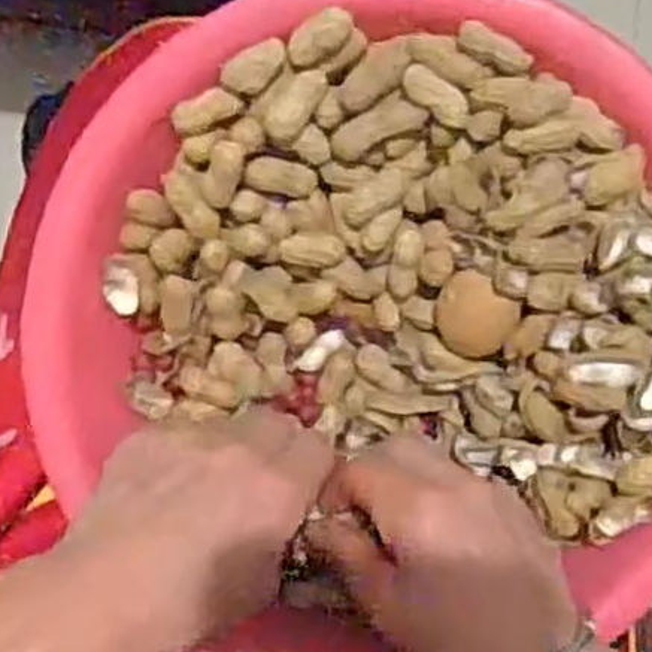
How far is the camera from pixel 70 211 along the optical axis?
0.382m

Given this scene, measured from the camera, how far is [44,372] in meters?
0.386

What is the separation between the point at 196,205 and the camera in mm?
394

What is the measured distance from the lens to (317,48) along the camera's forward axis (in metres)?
0.368

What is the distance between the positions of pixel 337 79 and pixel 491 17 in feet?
0.202

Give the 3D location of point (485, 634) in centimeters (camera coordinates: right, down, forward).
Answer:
(5.6, 10.8, 35.0)

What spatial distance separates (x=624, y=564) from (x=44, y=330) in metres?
0.237

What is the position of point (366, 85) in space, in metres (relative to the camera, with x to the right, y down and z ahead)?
(0.015, -0.088, 0.383)

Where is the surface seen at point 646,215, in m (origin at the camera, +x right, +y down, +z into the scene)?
(0.120, -0.041, 0.381)

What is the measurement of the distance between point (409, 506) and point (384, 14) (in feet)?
0.595

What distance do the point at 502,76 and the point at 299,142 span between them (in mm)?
78

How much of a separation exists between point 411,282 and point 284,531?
0.374ft

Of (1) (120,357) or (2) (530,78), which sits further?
(1) (120,357)

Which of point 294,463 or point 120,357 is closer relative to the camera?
point 294,463

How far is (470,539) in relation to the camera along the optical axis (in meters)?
0.354

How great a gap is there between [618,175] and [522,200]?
0.036m

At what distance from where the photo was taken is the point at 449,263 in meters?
0.398

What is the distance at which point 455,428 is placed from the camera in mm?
430

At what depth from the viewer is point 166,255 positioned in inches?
15.80

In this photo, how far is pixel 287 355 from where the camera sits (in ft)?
1.414
